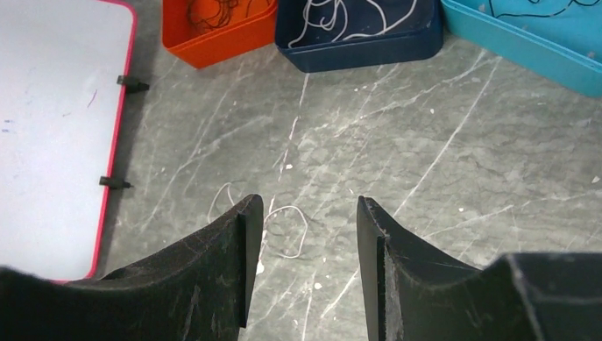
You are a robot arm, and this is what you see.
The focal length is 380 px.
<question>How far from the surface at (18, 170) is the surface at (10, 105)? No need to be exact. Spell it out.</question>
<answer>nine centimetres</answer>
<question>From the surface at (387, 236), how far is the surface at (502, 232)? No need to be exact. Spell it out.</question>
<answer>thirty centimetres</answer>
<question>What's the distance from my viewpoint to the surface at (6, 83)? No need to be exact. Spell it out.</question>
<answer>fifty-four centimetres</answer>
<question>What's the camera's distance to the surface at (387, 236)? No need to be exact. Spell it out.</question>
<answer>ten centimetres</answer>
